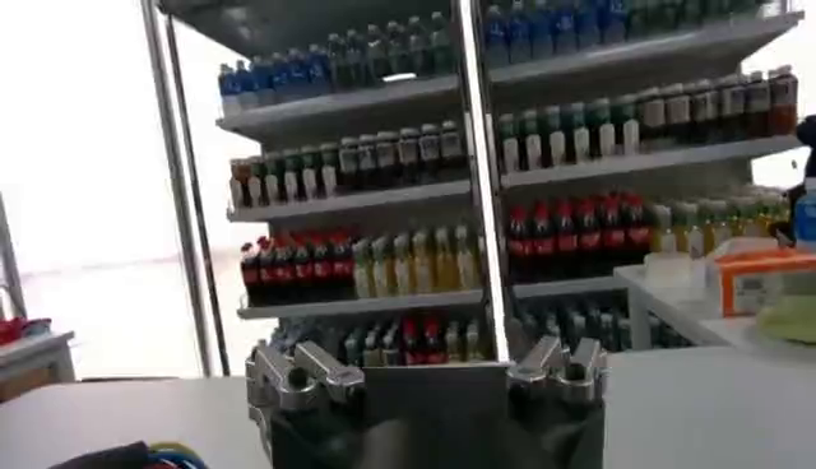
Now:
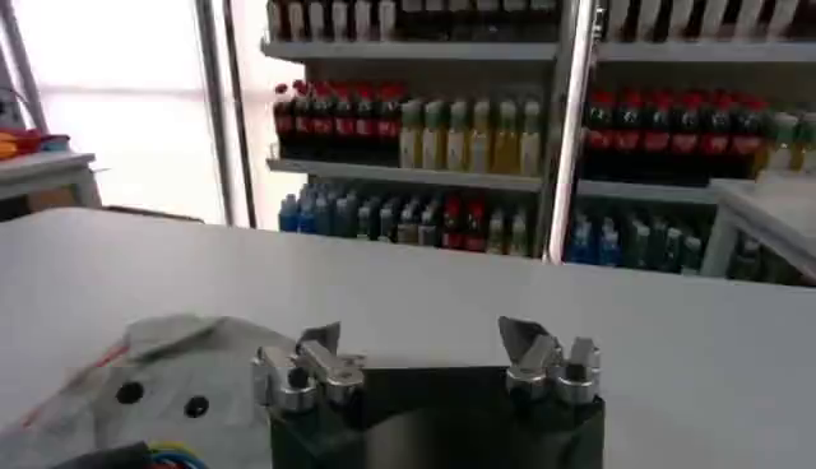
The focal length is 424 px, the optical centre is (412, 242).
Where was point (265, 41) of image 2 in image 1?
[231, 210]
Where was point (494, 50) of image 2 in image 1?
[419, 192]
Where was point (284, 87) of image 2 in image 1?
[250, 245]
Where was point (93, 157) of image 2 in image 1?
[72, 334]
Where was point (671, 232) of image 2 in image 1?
[603, 318]
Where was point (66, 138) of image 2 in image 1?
[48, 321]
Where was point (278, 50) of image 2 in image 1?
[242, 215]
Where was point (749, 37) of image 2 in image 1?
[613, 155]
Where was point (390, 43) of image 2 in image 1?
[336, 198]
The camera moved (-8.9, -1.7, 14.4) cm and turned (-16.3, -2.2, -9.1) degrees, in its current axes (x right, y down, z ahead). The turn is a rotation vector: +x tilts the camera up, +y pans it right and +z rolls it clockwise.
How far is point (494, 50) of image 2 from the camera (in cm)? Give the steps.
Same point in image 1: (419, 192)
Lens distortion: small
With the camera's turn undone = (419, 192) rotated by (16.3, 2.2, 9.1) degrees = (455, 65)
Shift in x = 455 - 494 = -39 px
Pixels from centre = 455 - 412 = 43 px
Depth = (focal length * move right - pixels from centre * move ahead) / shift = (424 * (-8.9) - 43 * 14.4) / (-39) = (-3773.6 - 619.2) / (-39) = -4392.8 / (-39) = 112.6 cm
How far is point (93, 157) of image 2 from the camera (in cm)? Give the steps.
Same point in image 1: (72, 334)
Lens distortion: small
With the camera's turn undone = (72, 334) rotated by (16.3, 2.2, 9.1) degrees = (98, 160)
Shift in x = 98 - 93 = 5 px, too small to triangulate
Depth by eye: about 116.4 cm
